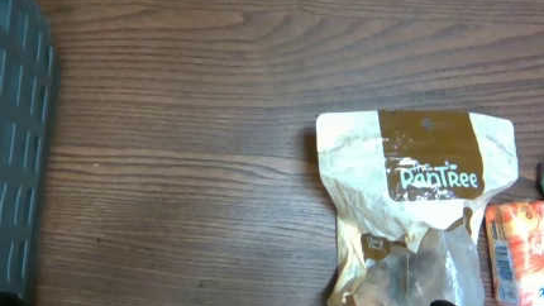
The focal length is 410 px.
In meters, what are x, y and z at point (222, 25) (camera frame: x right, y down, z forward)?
(-0.043, -0.107, 0.349)

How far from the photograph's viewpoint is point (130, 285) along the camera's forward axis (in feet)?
1.005

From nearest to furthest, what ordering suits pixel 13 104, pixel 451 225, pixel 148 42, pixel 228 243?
pixel 13 104, pixel 451 225, pixel 228 243, pixel 148 42

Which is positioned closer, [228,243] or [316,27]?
[228,243]

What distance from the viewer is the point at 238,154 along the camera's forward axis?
1.087ft

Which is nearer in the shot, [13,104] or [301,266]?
[13,104]

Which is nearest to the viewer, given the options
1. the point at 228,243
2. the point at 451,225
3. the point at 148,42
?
the point at 451,225

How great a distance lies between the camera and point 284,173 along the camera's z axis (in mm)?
332

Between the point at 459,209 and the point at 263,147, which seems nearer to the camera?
the point at 459,209

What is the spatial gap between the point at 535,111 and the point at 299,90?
0.192m

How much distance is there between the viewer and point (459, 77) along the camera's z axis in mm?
358

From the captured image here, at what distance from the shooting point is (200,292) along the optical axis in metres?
0.310

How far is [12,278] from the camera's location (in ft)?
0.829

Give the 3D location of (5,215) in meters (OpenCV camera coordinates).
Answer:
(-0.163, 0.038, 0.233)

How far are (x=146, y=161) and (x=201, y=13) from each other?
0.134 m

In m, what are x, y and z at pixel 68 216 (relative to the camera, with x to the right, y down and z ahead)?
(-0.163, 0.051, 0.311)

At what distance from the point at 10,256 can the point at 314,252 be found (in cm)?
21.7

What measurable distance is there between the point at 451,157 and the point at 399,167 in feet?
0.121

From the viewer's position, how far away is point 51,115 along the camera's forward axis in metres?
0.310

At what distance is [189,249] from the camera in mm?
315

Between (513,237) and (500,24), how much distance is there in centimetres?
17.8

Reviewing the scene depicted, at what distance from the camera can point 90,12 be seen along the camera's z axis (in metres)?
0.341

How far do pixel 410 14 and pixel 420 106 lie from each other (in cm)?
8.0
